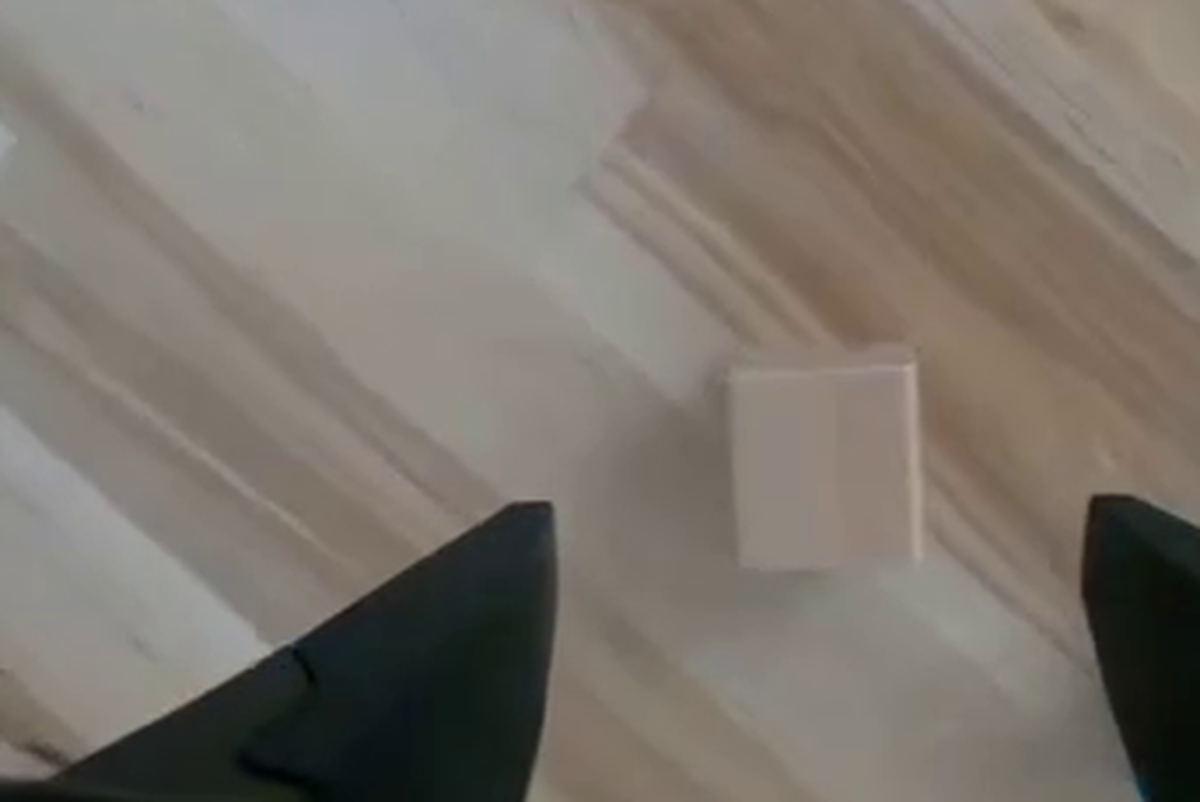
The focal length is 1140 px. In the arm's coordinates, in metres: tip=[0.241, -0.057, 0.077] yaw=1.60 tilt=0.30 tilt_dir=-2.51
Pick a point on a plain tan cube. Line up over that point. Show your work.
Plain tan cube: pixel (823, 404)
Spot straight below the gripper: (867, 428)
Gap right in the image ≈ -0.007 m
Gap up in the image ≈ 0.003 m
Image right, in the arm's axes = (cos(yaw), sin(yaw)) = (cos(1.60), sin(1.60)) = (-0.029, 1.000)
Image up, in the arm's axes = (-sin(yaw), cos(yaw)) = (-1.000, -0.029)
Move = gap right × image right + gap up × image up = -0.007 × (-0.029, 1.000) + 0.003 × (-1.000, -0.029) = (-0.003, -0.007) m
Target = tip + move = (0.241, -0.057) + (-0.003, -0.007) = (0.238, -0.064) m
Distance to move = √((-0.003)² + (-0.007)²) = 0.008 m
Lined up to begin with (within 0.02 m)? 0.008 < 0.02, so yes
